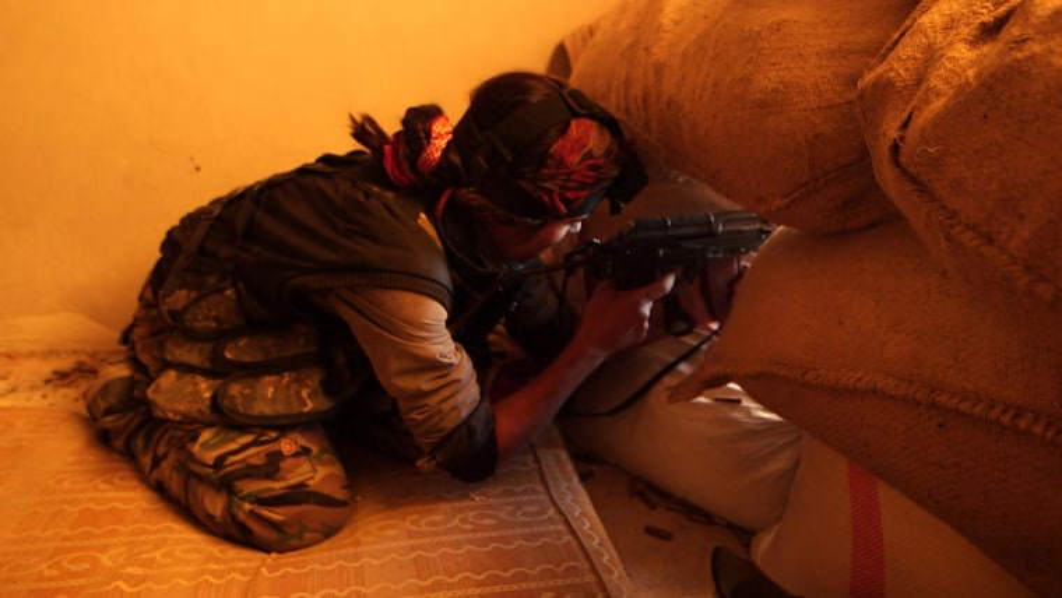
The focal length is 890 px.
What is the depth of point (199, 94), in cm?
186.0
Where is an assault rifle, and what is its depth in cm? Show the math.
Location: (656, 253)
Opposite edges: (452, 326), (773, 228)
Apparent size = √((773 − 452)² + (326 − 228)²) = 336 px
Actual size ≈ 57.8 cm
Distance from the camera = focal length × actual size ÷ apparent size = 890 × 57.8 ÷ 336 = 153.1 cm
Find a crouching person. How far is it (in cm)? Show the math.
Location: (371, 312)
Opposite edges: (136, 458), (626, 148)
Apparent size = √((626 − 136)² + (458 − 148)²) = 580 px
Actual size ≈ 94.7 cm
Distance from the camera = focal length × actual size ÷ apparent size = 890 × 94.7 ÷ 580 = 145.3 cm
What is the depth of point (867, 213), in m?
1.118
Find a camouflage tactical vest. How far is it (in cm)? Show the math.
Location: (263, 289)
Opposite edges: (148, 396), (405, 194)
Apparent size = √((405 − 148)² + (396 − 194)²) = 327 px
Actual size ≈ 54.3 cm
Distance from the camera = focal length × actual size ÷ apparent size = 890 × 54.3 ÷ 327 = 147.8 cm
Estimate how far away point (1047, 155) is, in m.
0.809
